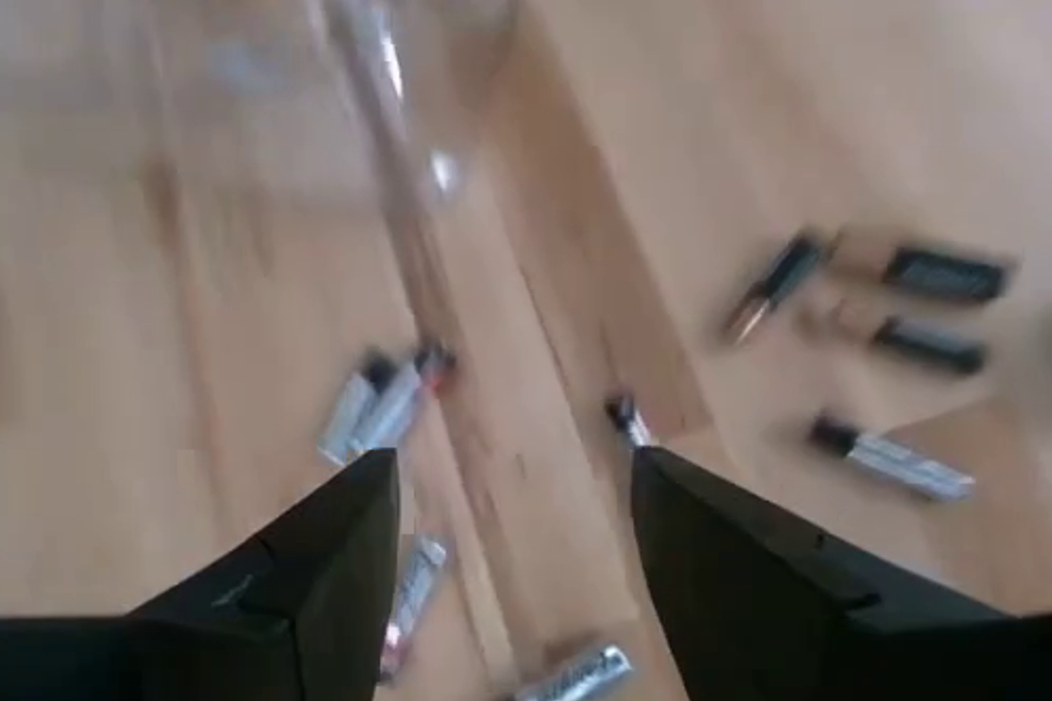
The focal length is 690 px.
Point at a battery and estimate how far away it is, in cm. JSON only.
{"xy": [427, 560], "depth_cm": 23.9}
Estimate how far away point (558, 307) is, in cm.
24.9
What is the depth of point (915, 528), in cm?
20.5
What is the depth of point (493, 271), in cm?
25.9
